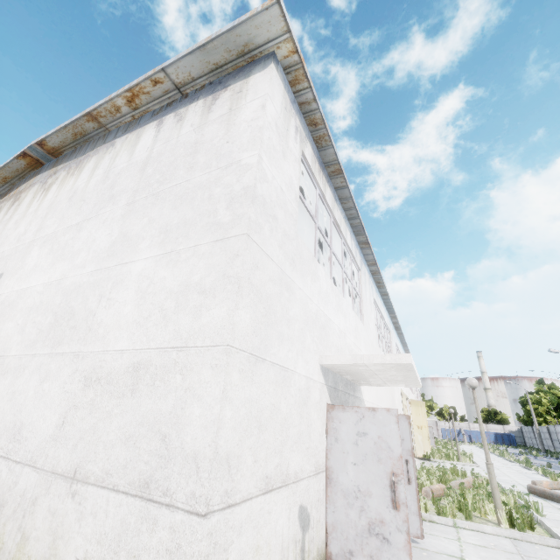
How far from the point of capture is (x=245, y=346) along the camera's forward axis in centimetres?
299

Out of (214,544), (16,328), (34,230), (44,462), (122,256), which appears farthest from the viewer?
(34,230)

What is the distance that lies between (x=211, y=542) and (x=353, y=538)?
2958 mm

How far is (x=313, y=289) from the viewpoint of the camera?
5230 millimetres

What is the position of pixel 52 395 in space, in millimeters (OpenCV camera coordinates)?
(-3013, 1521, 3701)

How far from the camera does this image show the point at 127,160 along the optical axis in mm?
6031

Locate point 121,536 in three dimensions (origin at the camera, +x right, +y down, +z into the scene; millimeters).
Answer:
(-1366, 2209, 2408)

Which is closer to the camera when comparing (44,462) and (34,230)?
(44,462)

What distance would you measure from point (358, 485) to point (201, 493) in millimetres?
3085

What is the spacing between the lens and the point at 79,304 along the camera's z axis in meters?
4.38

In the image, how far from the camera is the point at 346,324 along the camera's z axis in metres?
7.17

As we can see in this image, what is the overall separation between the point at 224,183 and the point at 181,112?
305 cm

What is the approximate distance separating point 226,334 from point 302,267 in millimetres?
2360

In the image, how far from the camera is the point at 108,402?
10.4ft

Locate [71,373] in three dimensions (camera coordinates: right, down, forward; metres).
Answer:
(-2.77, 1.24, 3.71)

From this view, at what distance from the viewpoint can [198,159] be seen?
463 centimetres

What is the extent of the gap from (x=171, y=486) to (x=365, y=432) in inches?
127

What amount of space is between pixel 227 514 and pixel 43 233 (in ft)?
23.5

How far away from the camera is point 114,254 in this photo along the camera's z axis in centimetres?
455

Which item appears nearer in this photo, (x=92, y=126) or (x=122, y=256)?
(x=122, y=256)

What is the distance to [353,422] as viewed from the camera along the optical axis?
4676 millimetres

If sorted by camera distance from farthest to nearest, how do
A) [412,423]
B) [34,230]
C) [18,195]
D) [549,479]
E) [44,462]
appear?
1. [412,423]
2. [549,479]
3. [18,195]
4. [34,230]
5. [44,462]

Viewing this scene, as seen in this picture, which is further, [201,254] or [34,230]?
[34,230]
